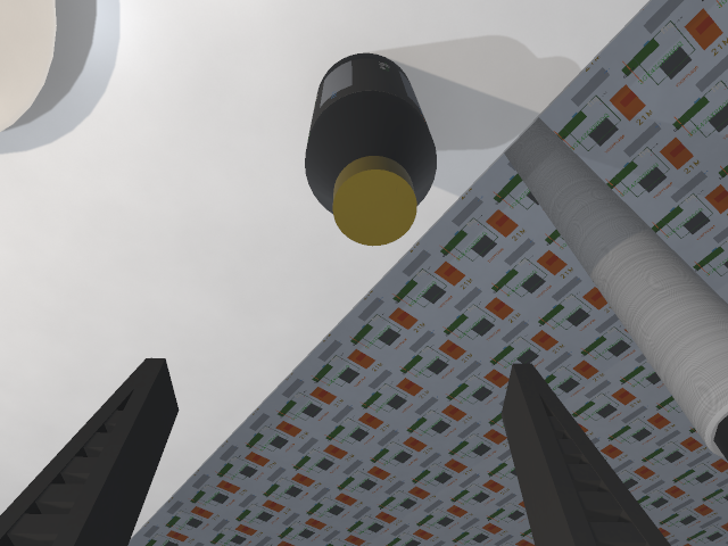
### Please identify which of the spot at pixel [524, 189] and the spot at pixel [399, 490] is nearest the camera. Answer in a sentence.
Of the spot at pixel [524, 189] and the spot at pixel [399, 490], the one in front from the camera's view is the spot at pixel [524, 189].

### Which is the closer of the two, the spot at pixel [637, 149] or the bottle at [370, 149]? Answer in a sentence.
Between the spot at pixel [637, 149] and the bottle at [370, 149], the one more in the foreground is the bottle at [370, 149].

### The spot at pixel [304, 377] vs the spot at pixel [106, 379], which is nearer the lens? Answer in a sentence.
For the spot at pixel [304, 377] versus the spot at pixel [106, 379], closer to the camera is the spot at pixel [106, 379].

